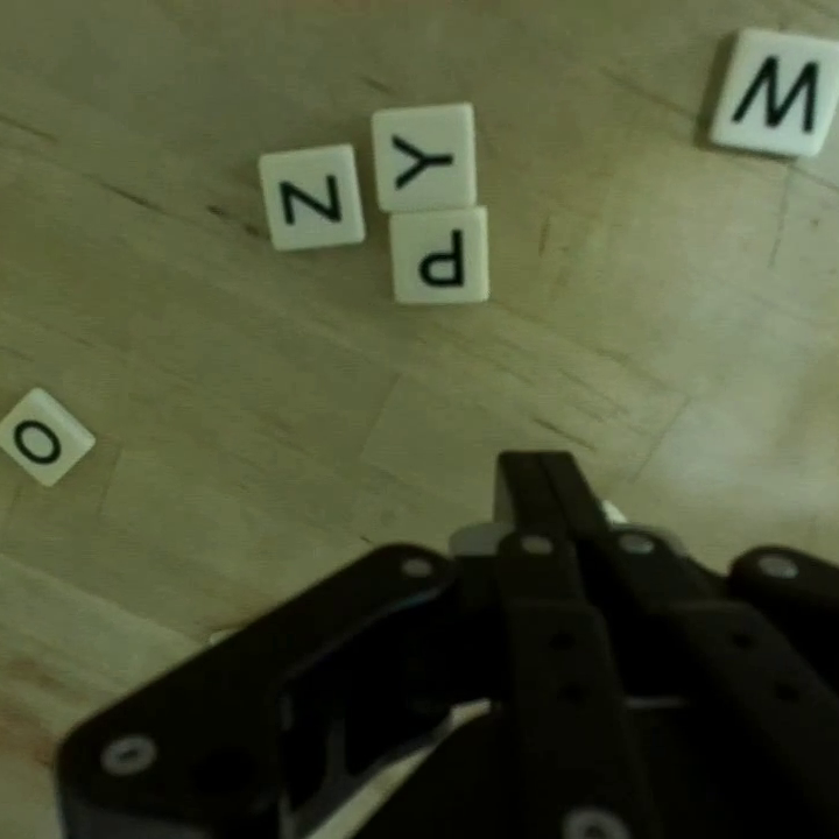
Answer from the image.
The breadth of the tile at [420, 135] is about 19 millimetres.
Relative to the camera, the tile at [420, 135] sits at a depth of 158 millimetres.
